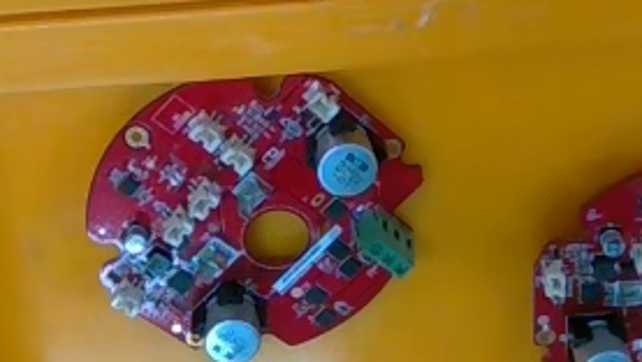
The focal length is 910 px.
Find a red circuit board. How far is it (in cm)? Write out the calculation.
Pixel: (154, 170)
Opposite edges: (89, 210), (395, 210)
Apparent span = 395 - 89 = 306 px
Real span ≈ 8.6 cm
Distance from the camera = focal length × real span / apparent span = 910 × 8.6 / 306 = 25.6 cm
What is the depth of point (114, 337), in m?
0.282
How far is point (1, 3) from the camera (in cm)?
18.2
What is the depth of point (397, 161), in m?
0.262
